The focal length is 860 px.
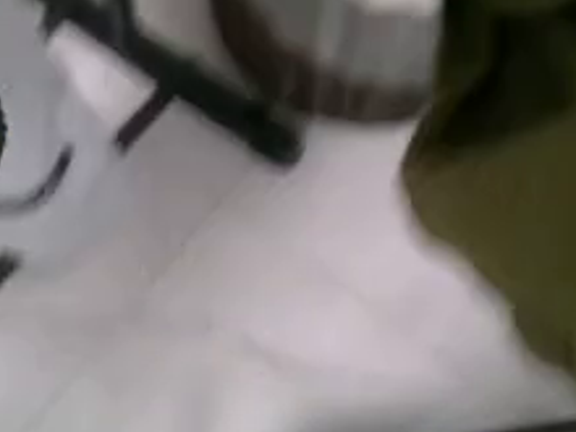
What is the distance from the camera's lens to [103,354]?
0.710 m

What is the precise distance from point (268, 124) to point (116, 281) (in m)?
0.196

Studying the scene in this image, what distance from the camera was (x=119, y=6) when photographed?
736mm

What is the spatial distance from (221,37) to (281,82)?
0.104 m

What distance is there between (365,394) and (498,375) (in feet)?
0.373

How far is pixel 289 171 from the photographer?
781mm

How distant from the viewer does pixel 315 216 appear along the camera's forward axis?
766mm

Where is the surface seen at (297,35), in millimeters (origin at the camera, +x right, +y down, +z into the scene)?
(6, -139, 642)

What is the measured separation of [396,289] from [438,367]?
0.074 metres

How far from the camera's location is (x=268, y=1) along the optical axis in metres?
0.635

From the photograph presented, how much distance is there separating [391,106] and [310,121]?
4.13 inches

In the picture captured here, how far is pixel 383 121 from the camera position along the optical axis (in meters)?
0.764

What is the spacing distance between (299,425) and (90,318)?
0.638 feet

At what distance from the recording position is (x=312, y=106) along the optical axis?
766mm

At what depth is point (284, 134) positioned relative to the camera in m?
0.775

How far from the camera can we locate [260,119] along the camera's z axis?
77.9 centimetres

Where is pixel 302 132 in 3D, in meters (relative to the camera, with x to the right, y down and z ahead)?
(0.013, -0.079, 0.796)

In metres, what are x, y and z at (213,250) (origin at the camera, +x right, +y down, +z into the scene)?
(-0.066, 0.029, 0.748)
